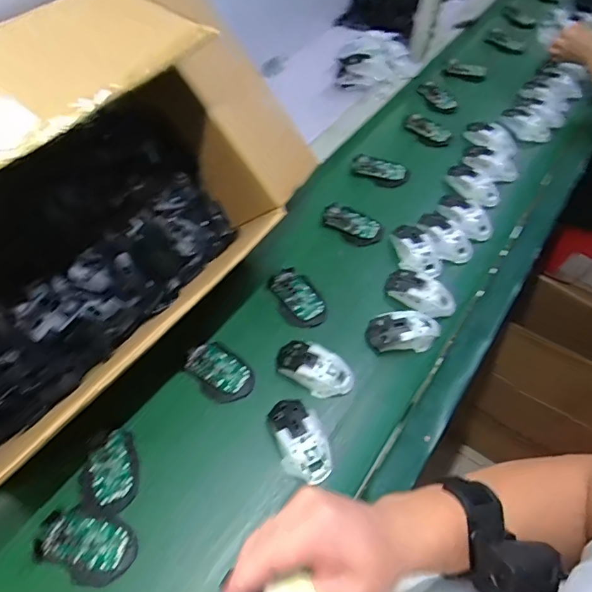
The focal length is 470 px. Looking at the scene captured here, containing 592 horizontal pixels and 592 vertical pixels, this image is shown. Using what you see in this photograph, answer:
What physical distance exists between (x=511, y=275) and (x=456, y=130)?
37.7cm

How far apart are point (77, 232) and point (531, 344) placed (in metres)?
0.85

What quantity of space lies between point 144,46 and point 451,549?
1.784 feet

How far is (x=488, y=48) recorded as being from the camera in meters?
1.26

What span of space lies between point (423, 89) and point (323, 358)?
73.9cm

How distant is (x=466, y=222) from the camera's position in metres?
0.84

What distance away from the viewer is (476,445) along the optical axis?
130.9 cm

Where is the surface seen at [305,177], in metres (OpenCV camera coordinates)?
(0.016, -0.188, 0.748)

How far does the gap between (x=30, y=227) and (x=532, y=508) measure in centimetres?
67.0

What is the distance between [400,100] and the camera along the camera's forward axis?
1.10 m

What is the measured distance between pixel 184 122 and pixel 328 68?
658mm

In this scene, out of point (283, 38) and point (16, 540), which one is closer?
point (16, 540)

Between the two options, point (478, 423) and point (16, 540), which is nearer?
point (16, 540)

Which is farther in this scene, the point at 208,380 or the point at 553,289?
the point at 553,289

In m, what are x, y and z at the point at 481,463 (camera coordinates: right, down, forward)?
(0.536, 0.483, 1.347)

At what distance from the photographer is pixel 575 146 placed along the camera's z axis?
39.49 inches

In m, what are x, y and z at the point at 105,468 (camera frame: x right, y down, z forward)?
(-0.246, 0.223, 0.605)

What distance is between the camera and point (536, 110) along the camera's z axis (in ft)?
3.39

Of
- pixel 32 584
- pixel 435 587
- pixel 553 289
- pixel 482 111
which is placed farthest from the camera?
pixel 553 289

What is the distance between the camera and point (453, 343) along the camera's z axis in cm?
74.0

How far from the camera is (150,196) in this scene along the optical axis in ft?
2.27

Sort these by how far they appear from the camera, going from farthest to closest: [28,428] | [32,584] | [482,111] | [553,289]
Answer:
[553,289]
[482,111]
[32,584]
[28,428]

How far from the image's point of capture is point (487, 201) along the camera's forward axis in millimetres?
897
